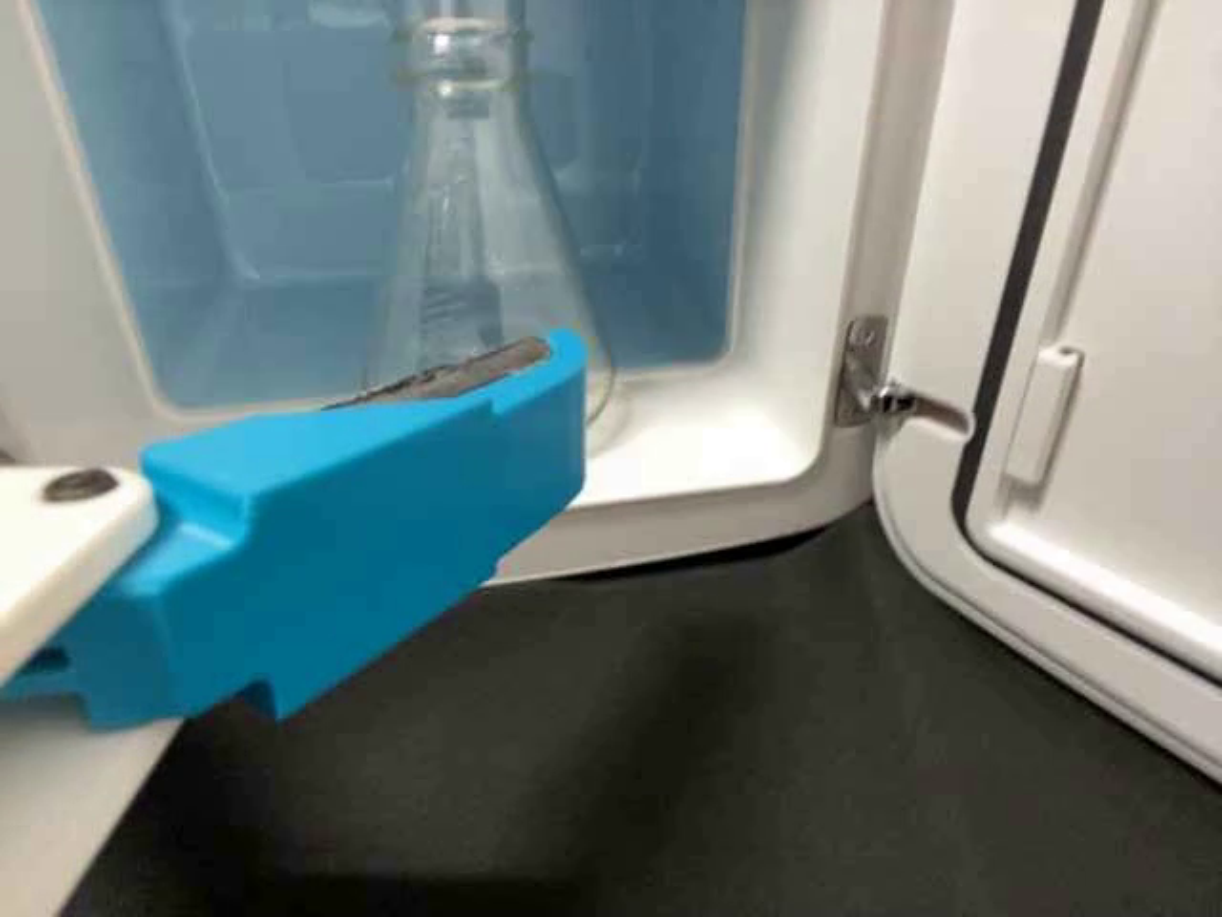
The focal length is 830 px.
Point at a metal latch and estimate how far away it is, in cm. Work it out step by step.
Pixel: (863, 400)
Endpoints: (857, 320), (878, 417)
Size in the image = sqrt((878 - 857)^2 + (417 - 320)^2) = 99 px
True size: about 2.8 cm
Distance from the camera = focal length * true size / size in the image = 830 * 2.8 / 99 = 23.5 cm
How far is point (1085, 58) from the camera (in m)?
0.165
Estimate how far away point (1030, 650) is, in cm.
21.6
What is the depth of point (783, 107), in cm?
25.2
